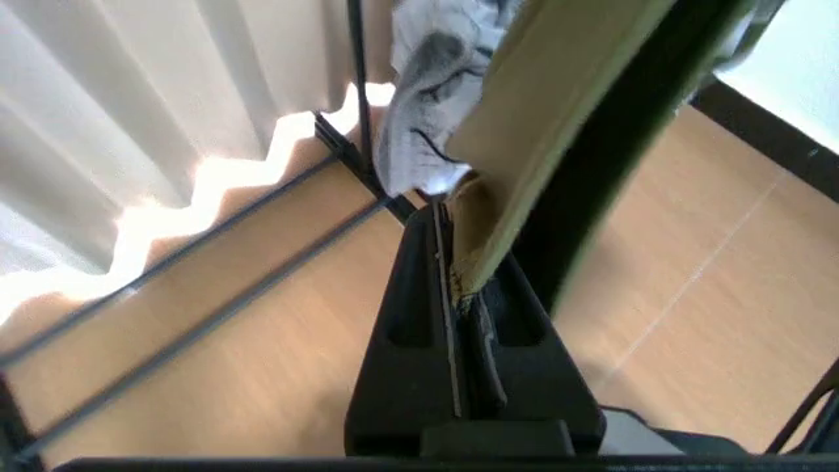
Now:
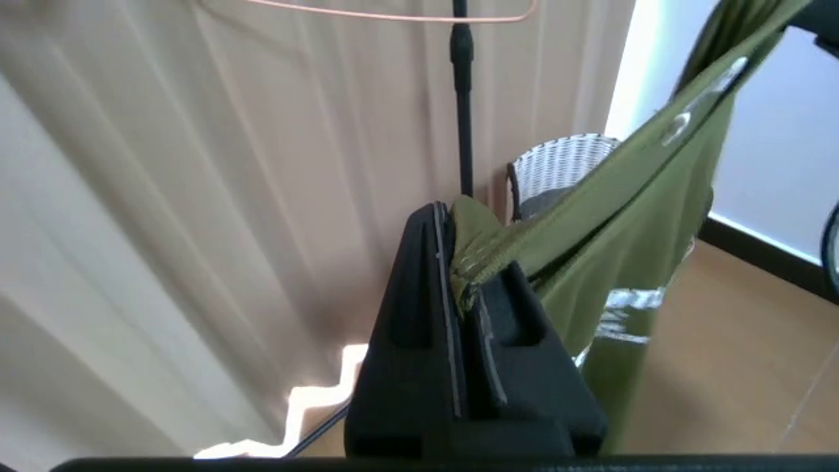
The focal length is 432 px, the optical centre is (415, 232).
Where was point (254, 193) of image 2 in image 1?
out of view
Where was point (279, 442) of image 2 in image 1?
[113, 274]
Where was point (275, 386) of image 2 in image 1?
[97, 204]
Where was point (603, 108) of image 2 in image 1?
out of view
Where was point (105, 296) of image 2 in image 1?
out of view
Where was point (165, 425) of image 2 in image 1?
out of view
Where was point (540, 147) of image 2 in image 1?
out of view
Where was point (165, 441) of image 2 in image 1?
out of view
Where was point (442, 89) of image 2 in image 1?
out of view
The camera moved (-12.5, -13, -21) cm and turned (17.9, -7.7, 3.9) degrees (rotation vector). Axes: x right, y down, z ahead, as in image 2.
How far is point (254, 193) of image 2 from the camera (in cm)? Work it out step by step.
Match in image 1: out of view, so can't triangulate
Estimated depth ≈ 74.0 cm
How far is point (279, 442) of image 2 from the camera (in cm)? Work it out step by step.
Match in image 1: (113, 274)
Lens distortion: small
Corrected for the turn = (113, 274) rotated by (-17.9, 7.7, -3.9) degrees = (179, 429)
Parallax in x = 179 - 279 = -100 px
Pixels from centre = 179 - 415 = -236 px
Depth = (focal length · move right - pixels from centre · move ahead) / parallax = (432 · (-12.5) - (-236) · (-21)) / (-100) = (-5400 - 4956) / (-100) = -10356 / (-100) = 103.6 cm
